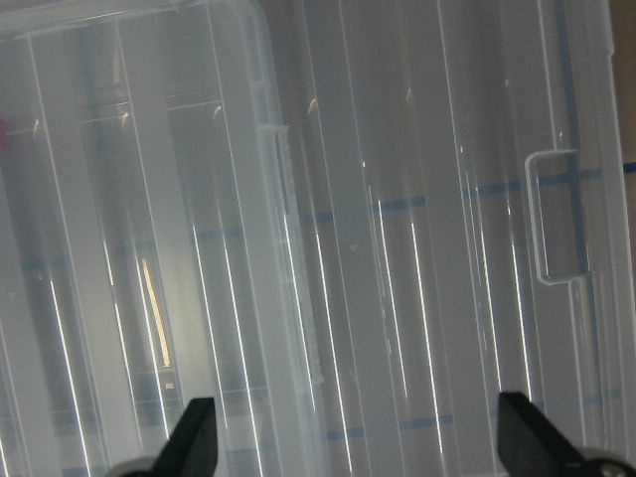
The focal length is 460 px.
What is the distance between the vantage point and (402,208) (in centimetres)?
48.4

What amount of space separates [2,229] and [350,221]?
36.3 centimetres

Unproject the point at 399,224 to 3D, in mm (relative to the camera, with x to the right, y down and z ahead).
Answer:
(84, -15, 486)

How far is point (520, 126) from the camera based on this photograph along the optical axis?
474 millimetres

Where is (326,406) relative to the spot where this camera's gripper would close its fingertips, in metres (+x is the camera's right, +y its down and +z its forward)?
(-0.005, 0.126, 0.343)

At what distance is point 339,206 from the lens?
19.09 inches

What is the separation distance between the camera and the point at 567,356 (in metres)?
0.493

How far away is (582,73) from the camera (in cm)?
46.7

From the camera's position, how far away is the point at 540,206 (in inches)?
18.91

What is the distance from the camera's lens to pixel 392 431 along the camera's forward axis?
0.505 meters

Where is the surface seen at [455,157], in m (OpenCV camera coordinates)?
(0.140, -0.084, 0.478)

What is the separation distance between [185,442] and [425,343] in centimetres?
41.2

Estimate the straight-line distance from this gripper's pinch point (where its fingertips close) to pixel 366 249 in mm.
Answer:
334

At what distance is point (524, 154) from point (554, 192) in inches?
1.98

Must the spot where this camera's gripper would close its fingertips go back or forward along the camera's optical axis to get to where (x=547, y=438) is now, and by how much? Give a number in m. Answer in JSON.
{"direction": "back", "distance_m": 0.044}

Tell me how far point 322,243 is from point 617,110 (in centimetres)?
33.1

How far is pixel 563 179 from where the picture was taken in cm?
47.7

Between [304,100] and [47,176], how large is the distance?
0.275 meters

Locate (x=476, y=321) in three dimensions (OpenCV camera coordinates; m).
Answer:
(0.167, 0.088, 0.493)

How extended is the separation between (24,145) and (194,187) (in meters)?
0.180

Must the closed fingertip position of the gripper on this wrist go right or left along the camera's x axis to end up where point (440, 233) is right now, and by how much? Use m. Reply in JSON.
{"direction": "right", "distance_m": 0.115}

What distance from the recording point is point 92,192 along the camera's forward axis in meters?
0.473
